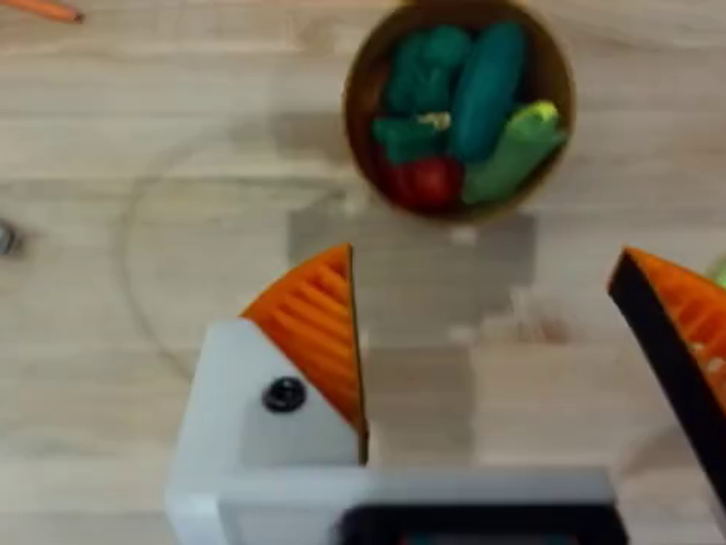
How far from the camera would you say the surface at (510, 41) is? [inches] Roughly 13.8 in from the viewpoint.
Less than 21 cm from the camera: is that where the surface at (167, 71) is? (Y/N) N
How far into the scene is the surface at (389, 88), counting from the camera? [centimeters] Around 38.8 cm.
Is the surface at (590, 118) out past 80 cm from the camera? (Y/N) N
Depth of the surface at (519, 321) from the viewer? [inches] 17.5 in.
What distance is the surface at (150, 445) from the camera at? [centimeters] The surface at (150, 445) sits about 43.4 cm away.
